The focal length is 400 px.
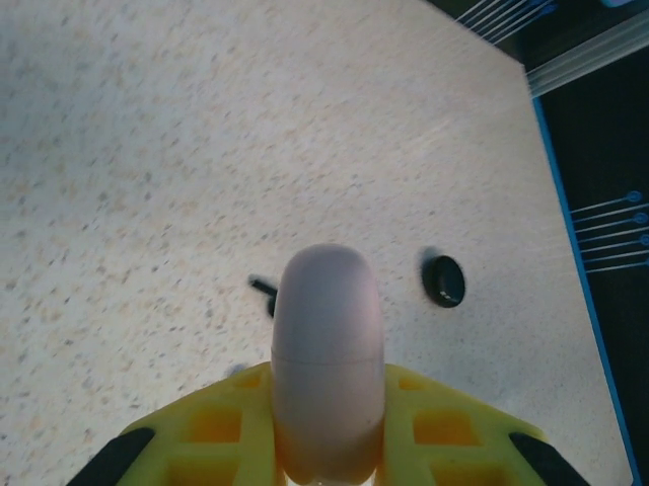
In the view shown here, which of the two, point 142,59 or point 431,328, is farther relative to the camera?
point 431,328

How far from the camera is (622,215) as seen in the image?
655mm

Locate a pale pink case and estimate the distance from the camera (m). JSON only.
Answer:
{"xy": [327, 305], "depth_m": 0.066}

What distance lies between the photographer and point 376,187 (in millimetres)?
350

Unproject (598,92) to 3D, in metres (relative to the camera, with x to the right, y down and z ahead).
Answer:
(0.475, -0.259, 0.675)

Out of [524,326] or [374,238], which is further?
[524,326]

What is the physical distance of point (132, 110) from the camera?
222mm

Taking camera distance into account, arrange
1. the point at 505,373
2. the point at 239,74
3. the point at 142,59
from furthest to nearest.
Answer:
the point at 505,373 > the point at 239,74 > the point at 142,59

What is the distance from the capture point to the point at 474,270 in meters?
0.43

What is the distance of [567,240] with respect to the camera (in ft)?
2.12

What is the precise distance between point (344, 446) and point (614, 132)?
2.629ft

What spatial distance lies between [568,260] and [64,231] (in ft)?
2.24

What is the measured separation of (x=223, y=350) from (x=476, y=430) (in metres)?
0.18

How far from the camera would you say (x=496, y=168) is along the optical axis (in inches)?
20.72

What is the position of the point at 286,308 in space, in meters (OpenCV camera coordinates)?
(-0.007, 0.012, 0.069)

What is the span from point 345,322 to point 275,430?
0.02 m

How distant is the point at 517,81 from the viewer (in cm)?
66.3

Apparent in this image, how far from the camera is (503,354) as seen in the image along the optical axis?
1.405 feet
